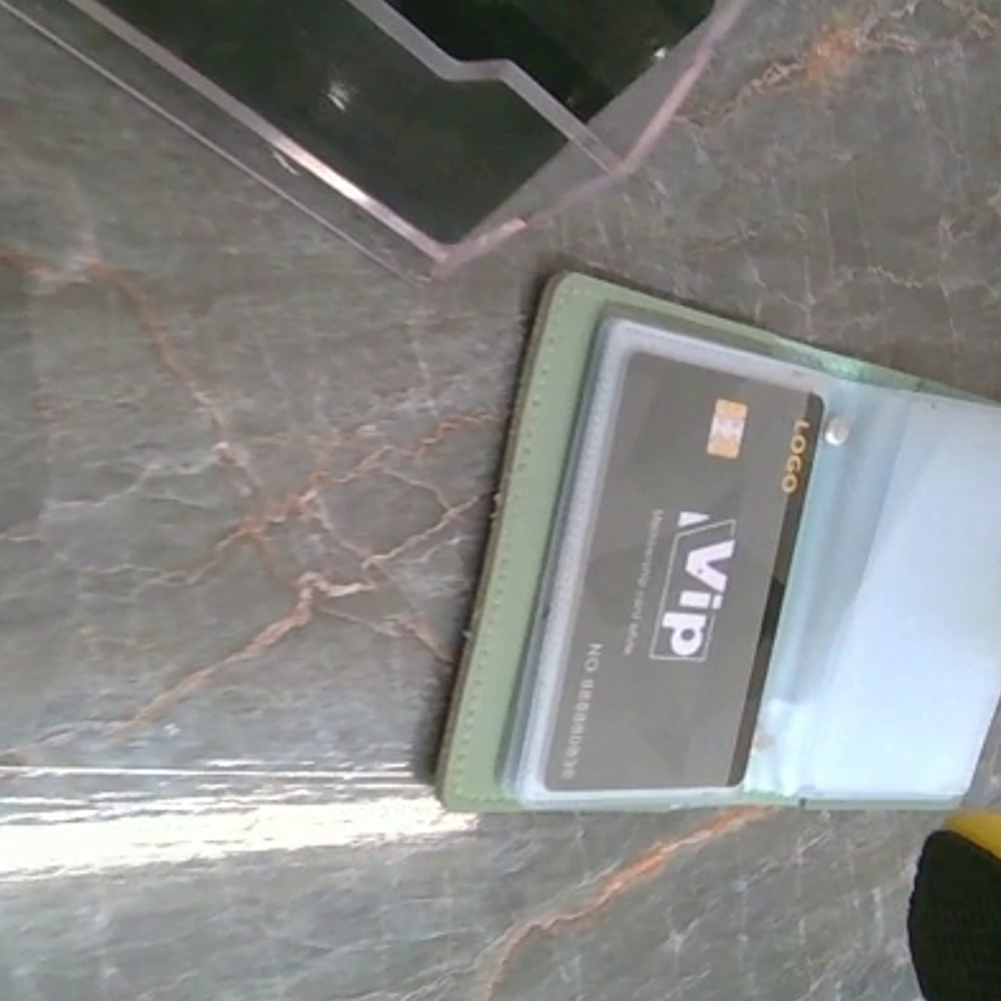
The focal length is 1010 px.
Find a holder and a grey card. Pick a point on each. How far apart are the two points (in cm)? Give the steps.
Holder: at (497, 610), depth ≈ 18.9 cm
Grey card: at (678, 574), depth ≈ 20.0 cm
Gap in the image plane ≈ 3.7 cm
Depth gap = 20.0 − 18.9 = 1.1 cm
Straight-line distance = √(gap in the image plane² + depth gap²) = √(3.7² + 1.1²) = 3.9 cm
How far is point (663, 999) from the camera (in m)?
0.24
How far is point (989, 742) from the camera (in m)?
0.27
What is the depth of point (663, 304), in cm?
19.5
